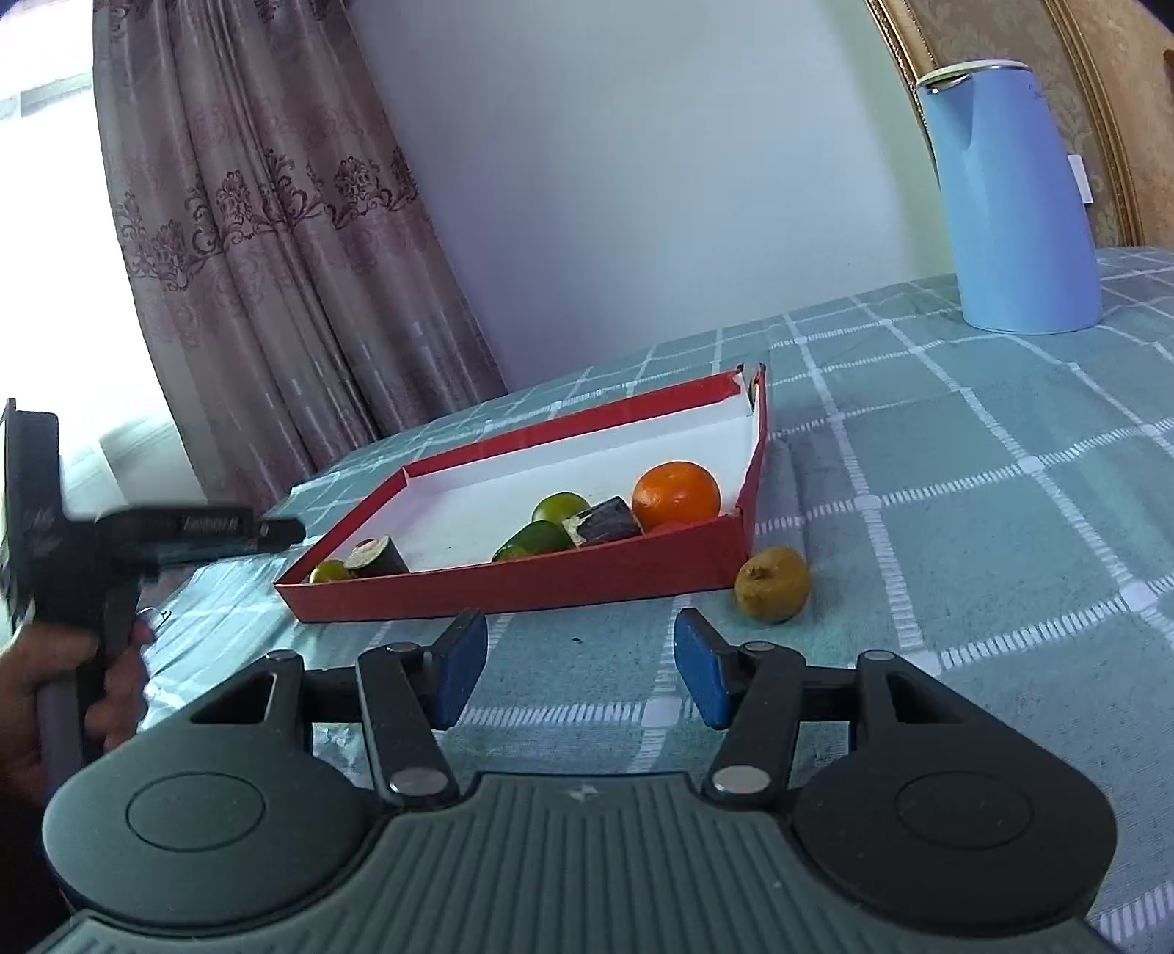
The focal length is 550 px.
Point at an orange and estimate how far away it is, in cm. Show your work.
Position in the image: (679, 492)
Endpoints: (632, 501), (717, 486)
Size in the image = sqrt((717 - 632)**2 + (501 - 486)**2) = 86 px
Actual size ~ 4.2 cm
Distance = focal length * actual size / size in the image = 550 * 4.2 / 86 = 26.9 cm
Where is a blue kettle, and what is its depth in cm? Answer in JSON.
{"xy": [1017, 220], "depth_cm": 28.8}
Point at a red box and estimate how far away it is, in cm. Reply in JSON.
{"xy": [446, 508], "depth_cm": 44.2}
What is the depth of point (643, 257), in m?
1.155
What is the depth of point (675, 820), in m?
0.051
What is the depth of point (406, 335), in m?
1.352
